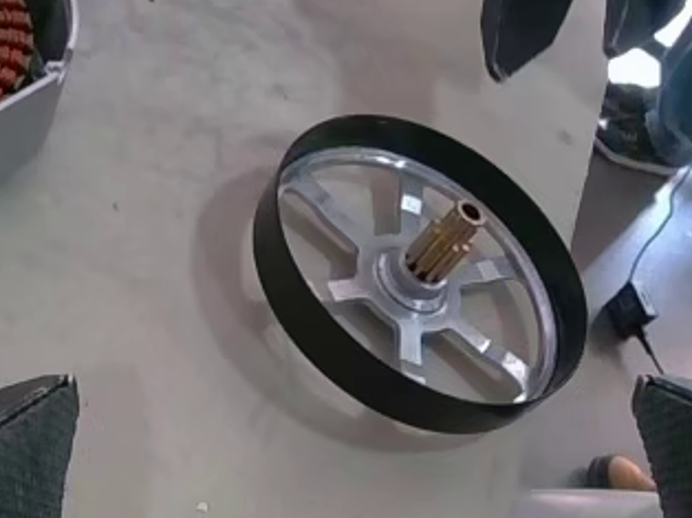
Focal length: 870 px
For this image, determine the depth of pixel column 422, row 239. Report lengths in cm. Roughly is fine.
22 centimetres, roughly.
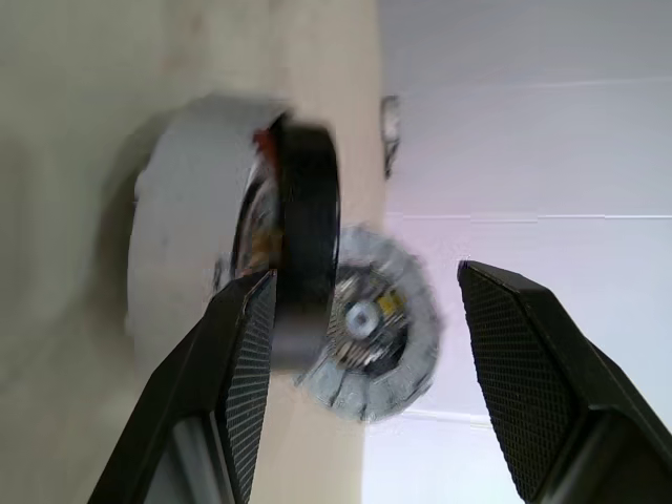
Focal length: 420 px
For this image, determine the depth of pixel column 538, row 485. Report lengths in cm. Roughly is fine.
7 centimetres, roughly.
